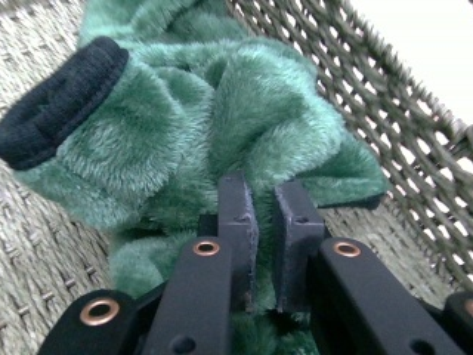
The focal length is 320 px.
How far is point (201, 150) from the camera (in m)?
0.117
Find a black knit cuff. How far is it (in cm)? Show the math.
Location: (58, 104)
Endpoints: (5, 161), (114, 42)
Apparent size = sqrt((114 - 5)**2 + (161 - 42)**2) = 161 px
Physical size ~ 4.9 cm
Depth = focal length * physical size / apparent size = 320 * 4.9 / 161 = 9.7 cm
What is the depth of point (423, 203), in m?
0.157
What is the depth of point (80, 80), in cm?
9.5
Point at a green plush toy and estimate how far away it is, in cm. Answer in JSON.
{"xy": [181, 102], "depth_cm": 11.9}
